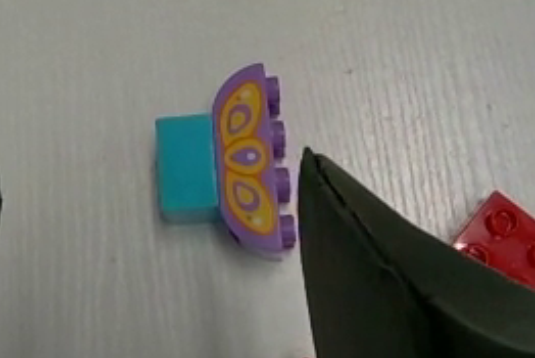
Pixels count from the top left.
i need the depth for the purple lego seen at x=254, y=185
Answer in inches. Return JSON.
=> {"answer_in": 10}
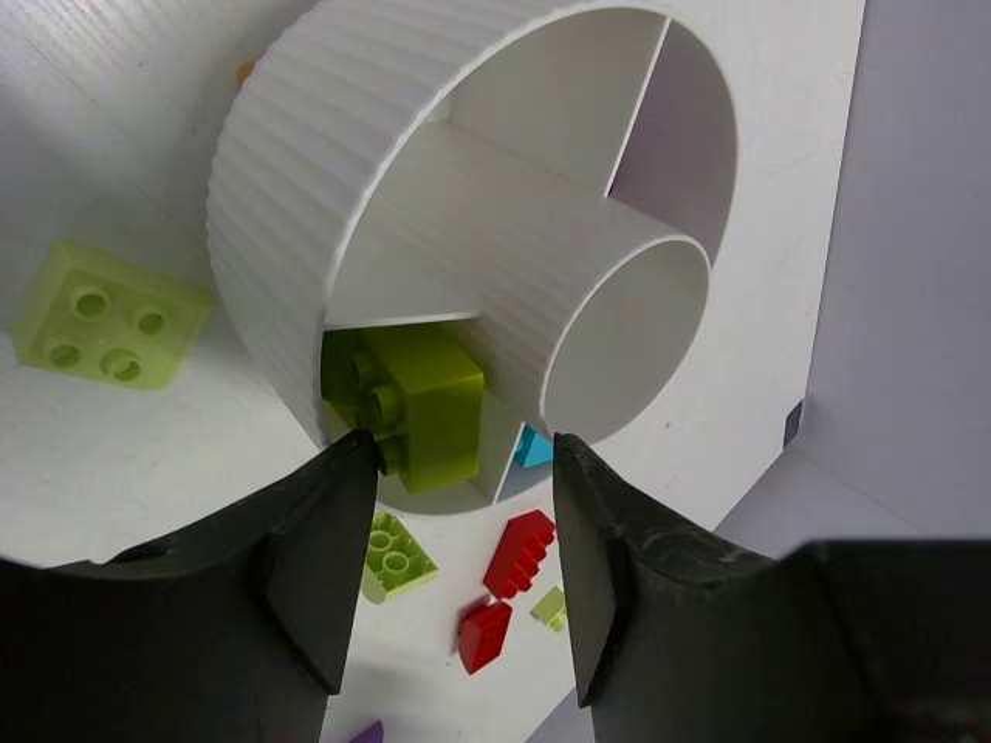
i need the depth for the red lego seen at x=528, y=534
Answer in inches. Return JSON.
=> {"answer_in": 17}
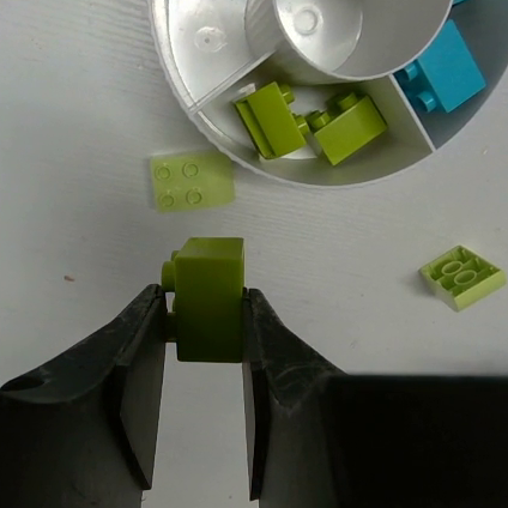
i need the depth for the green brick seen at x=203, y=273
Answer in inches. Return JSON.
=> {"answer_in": 6}
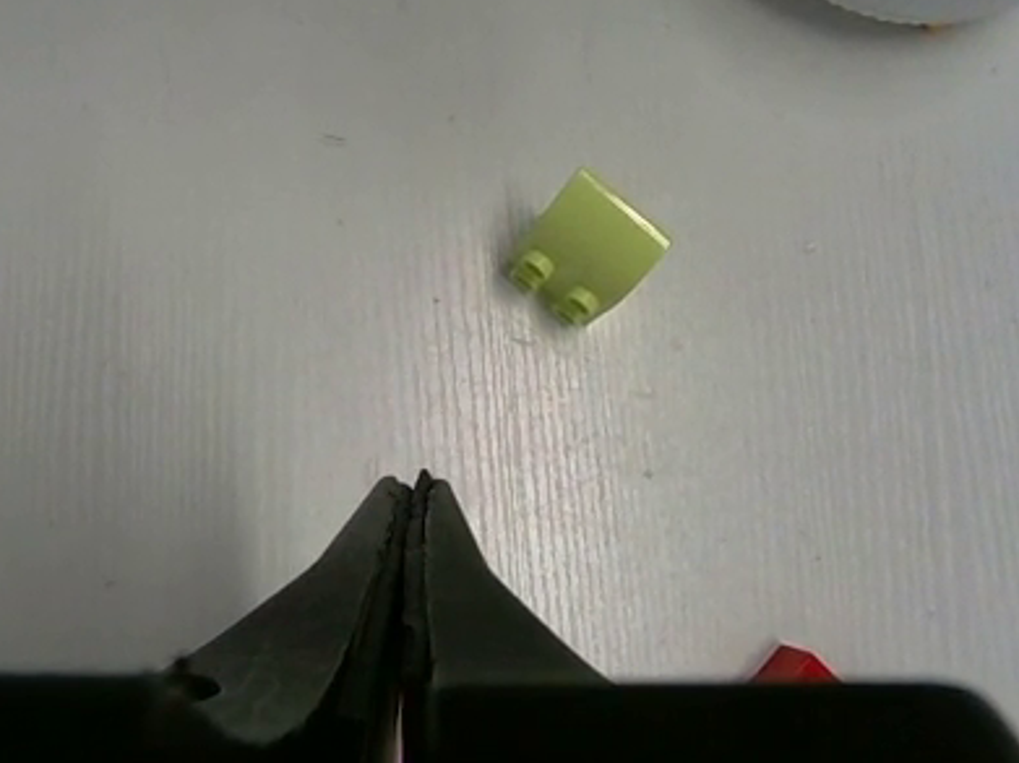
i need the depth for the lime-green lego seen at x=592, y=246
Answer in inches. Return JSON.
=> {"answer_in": 11}
